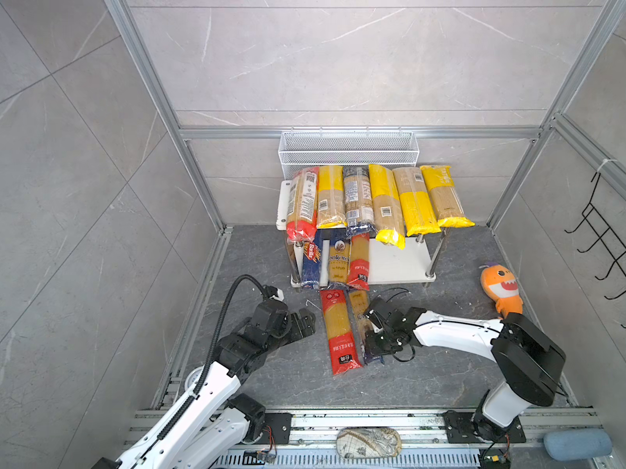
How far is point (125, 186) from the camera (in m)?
0.73
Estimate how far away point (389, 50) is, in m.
0.77
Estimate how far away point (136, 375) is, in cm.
77.6
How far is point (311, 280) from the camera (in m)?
0.92
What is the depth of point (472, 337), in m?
0.51
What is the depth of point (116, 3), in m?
0.68
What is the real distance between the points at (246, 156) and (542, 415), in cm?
122.2
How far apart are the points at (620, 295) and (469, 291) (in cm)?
40.5
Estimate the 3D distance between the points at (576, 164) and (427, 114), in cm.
45.7
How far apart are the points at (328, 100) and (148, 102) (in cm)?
52.5
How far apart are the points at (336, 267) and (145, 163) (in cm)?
63.7
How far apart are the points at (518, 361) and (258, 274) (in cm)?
86.5
